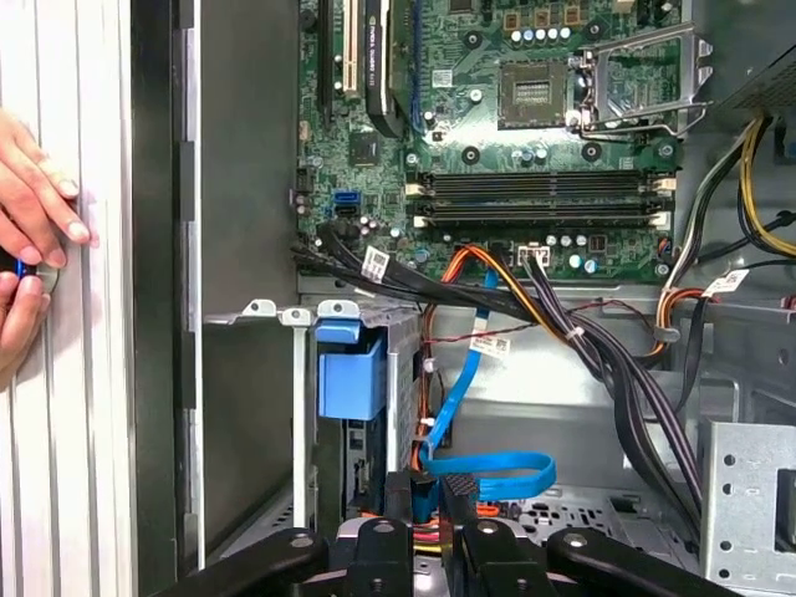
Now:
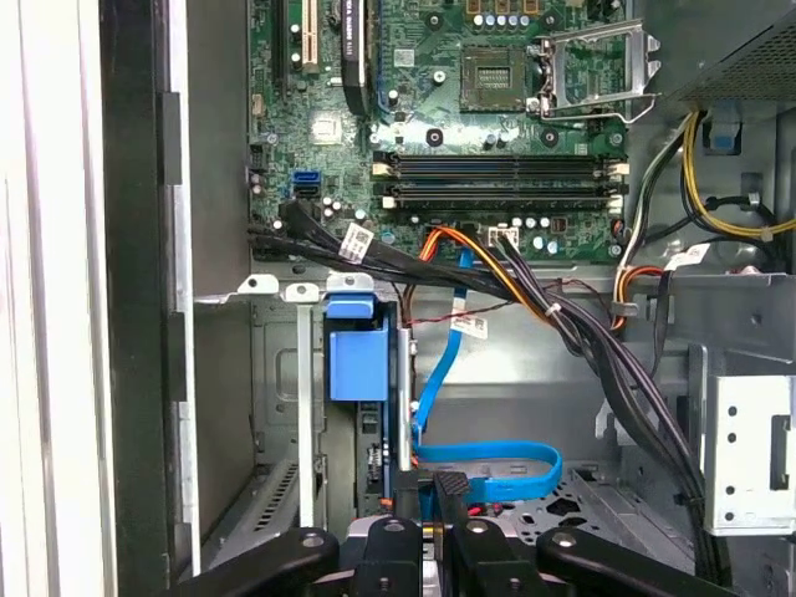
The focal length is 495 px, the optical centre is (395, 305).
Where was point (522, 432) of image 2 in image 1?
[558, 454]
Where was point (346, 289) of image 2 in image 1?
[334, 315]
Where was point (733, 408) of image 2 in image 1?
[730, 457]
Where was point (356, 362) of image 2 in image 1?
[343, 383]
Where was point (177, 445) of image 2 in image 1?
[187, 446]
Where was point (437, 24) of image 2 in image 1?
[475, 42]
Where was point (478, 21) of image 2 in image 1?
[516, 37]
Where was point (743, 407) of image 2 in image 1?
[742, 456]
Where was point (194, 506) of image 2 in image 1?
[201, 500]
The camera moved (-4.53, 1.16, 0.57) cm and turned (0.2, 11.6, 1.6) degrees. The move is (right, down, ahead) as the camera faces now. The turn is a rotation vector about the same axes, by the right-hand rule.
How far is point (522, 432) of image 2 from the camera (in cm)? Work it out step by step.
Match in image 1: (558, 454)
Lens distortion: small
Corrected for the turn = (558, 454) rotated by (-0.2, -11.6, -1.6) degrees = (456, 446)
Shift in x = 456 - 522 = -66 px
Pixels from centre = 456 - 395 = 61 px
Depth = (focal length · move right - pixels from centre · move ahead) / shift = (495 · (-4.53) - 61 · 0.57) / (-66) = (-2242.35 - 34.77) / (-66) = -2277.12 / (-66) = 34.5 cm
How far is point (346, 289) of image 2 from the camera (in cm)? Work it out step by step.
Match in image 1: (334, 315)
Lens distortion: small
Corrected for the turn = (334, 315) rotated by (-0.2, -11.6, -1.6) degrees = (229, 320)
Shift in x = 229 - 346 = -117 px
Pixels from centre = 229 - 395 = -166 px
Depth = (focal length · move right - pixels from centre · move ahead) / shift = (495 · (-4.53) - (-166) · 0.57) / (-117) = (-2242.35 - (-94.62)) / (-117) = -2147.73 / (-117) = 18.4 cm
